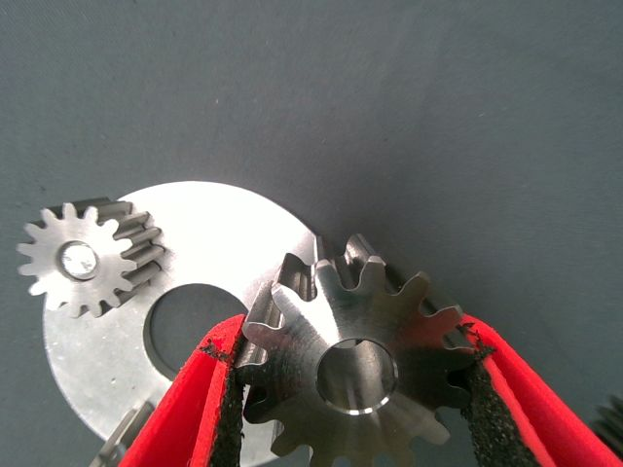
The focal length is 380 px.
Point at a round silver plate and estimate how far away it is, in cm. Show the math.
Location: (226, 237)
Endpoints: (55, 378), (256, 193)
Apparent size = √((256 − 55)² + (378 − 193)²) = 273 px
Real size ≈ 12.2 cm
Depth = focal length × real size / apparent size = 380 × 12.2 / 273 = 17.0 cm
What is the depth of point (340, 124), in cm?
15.9
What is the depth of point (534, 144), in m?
0.166
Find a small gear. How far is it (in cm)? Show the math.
Location: (91, 250)
Endpoints: (82, 202), (99, 315)
Apparent size = √((99 − 82)² + (315 − 202)²) = 114 px
Real size ≈ 4.1 cm
Depth = focal length × real size / apparent size = 380 × 4.1 / 114 = 13.7 cm
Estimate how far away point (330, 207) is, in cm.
16.3
